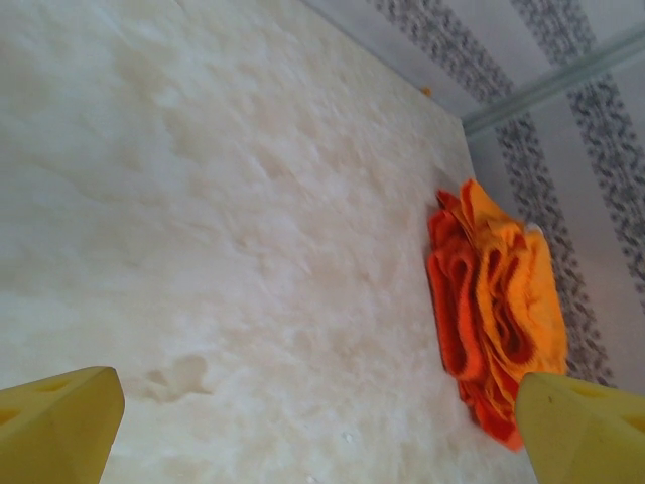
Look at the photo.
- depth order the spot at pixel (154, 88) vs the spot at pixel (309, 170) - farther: the spot at pixel (309, 170)
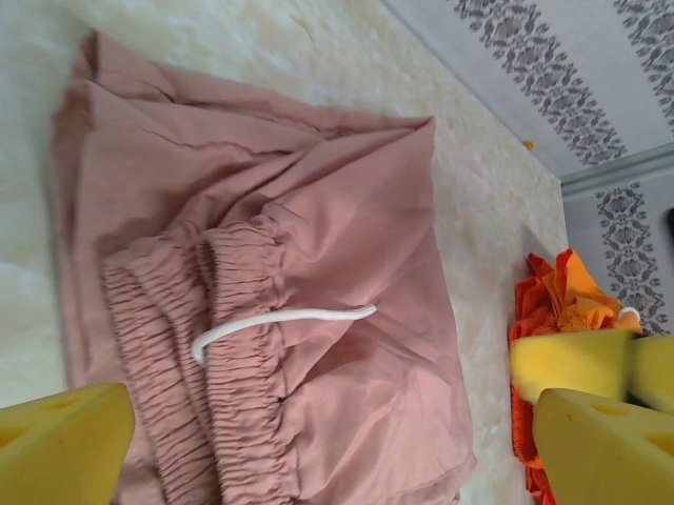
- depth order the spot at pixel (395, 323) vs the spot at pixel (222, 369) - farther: the spot at pixel (395, 323)
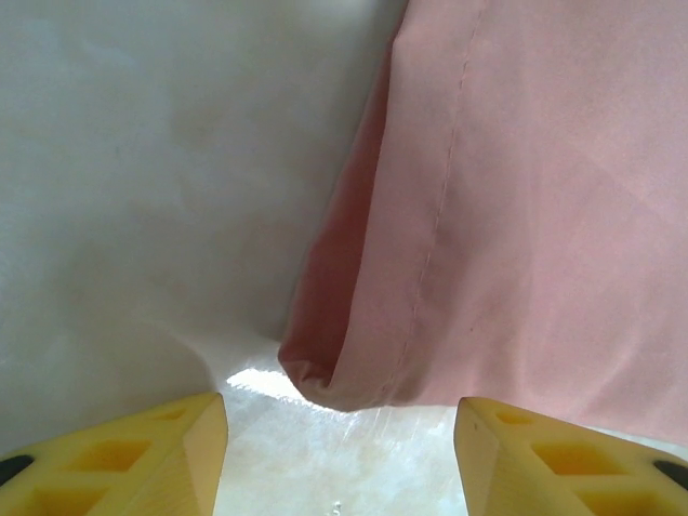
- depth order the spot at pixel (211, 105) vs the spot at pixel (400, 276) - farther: the spot at pixel (400, 276)
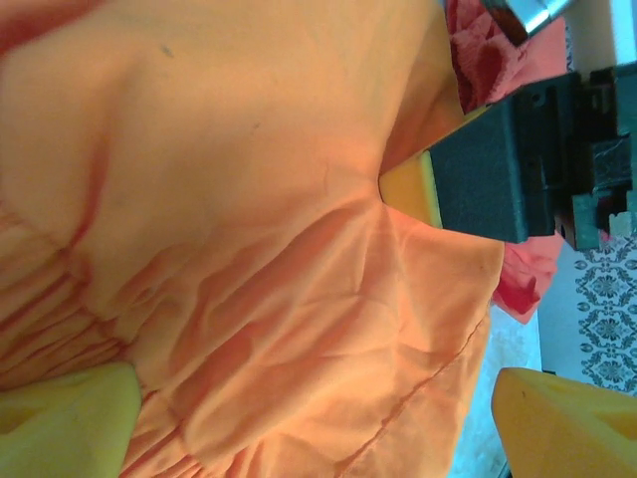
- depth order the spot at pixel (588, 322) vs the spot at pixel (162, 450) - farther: the spot at pixel (588, 322)
